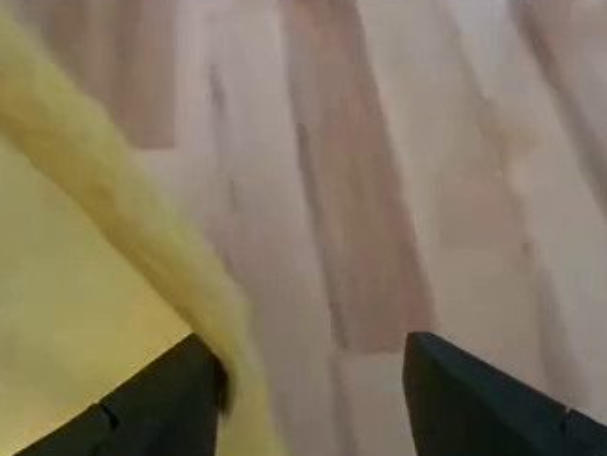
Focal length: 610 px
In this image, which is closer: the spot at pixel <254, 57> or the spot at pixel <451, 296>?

The spot at pixel <451, 296>

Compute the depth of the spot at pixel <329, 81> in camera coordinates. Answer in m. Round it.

0.30 meters

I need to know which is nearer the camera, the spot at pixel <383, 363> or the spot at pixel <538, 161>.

The spot at pixel <383, 363>

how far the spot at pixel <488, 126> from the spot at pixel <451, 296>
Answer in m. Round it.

0.10 meters

